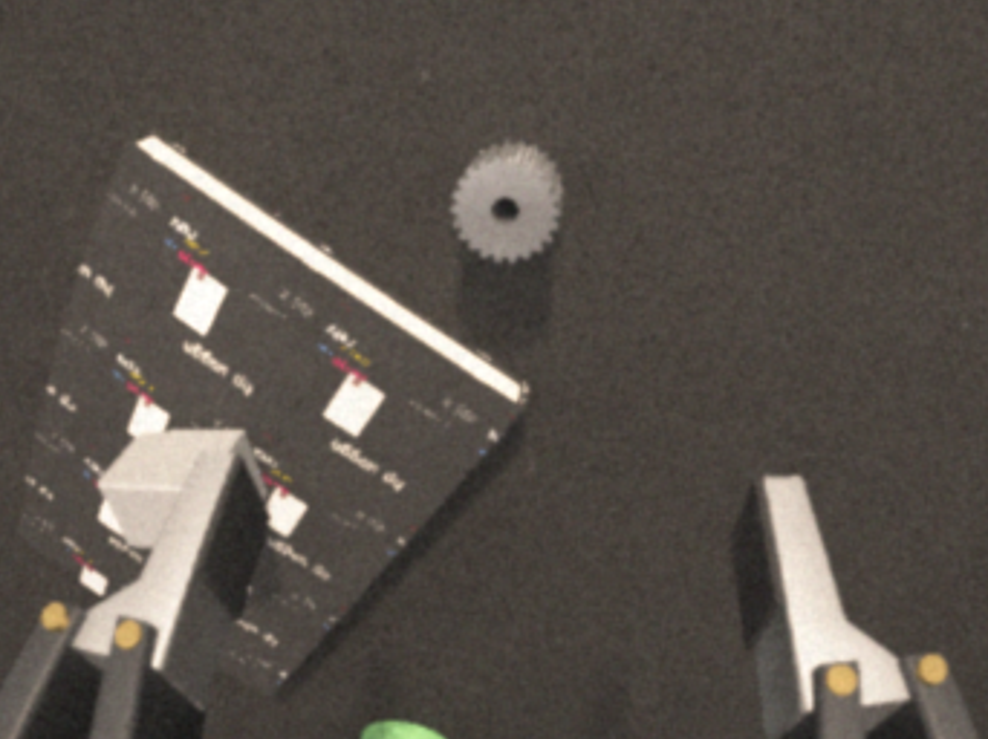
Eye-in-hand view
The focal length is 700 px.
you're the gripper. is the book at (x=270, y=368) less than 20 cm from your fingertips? yes
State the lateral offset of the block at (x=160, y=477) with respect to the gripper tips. About 11.4 cm left, I think.
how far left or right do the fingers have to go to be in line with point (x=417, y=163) Something like 3.1 cm left.
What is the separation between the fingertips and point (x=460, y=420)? The gap is 9.4 cm.
